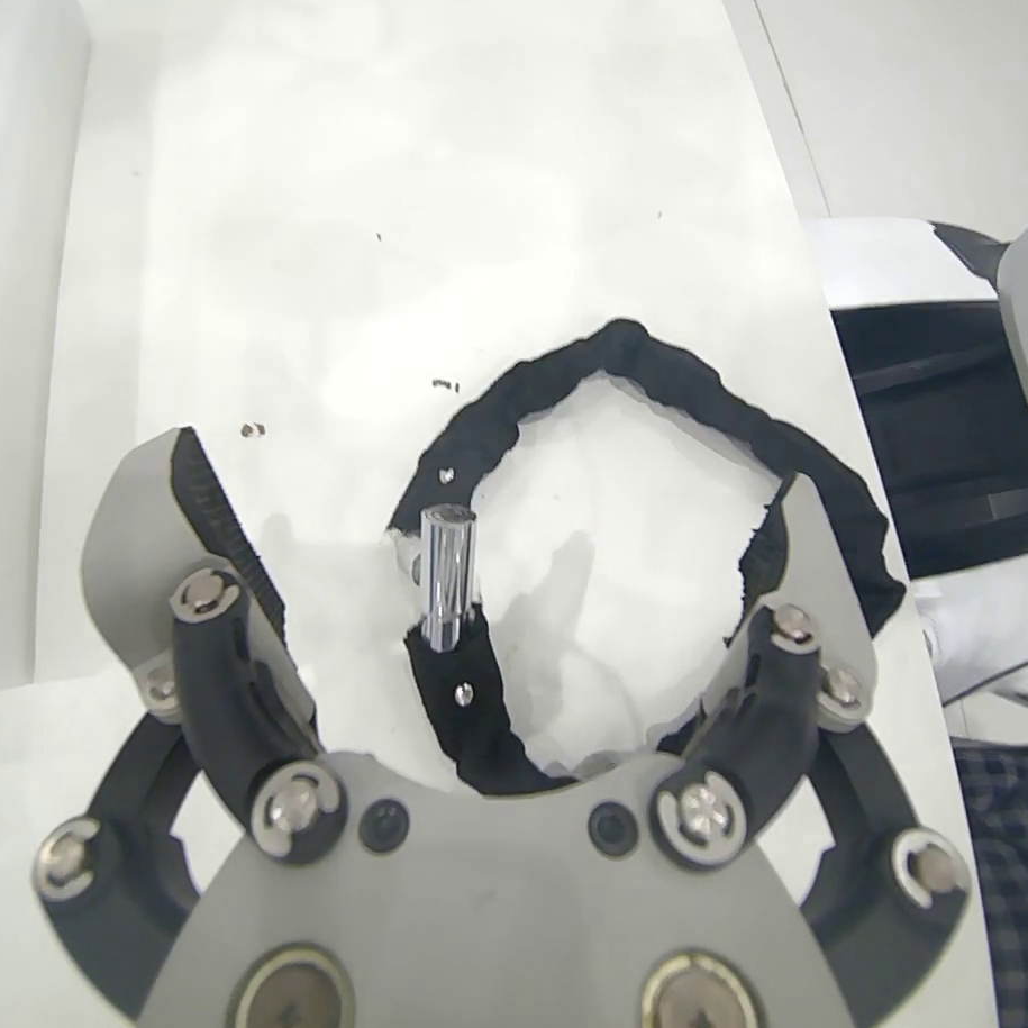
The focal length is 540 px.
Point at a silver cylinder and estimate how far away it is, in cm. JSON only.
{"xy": [445, 572], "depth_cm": 17.4}
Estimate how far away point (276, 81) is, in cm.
25.8
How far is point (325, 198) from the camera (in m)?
0.247
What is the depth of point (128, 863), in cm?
6.3
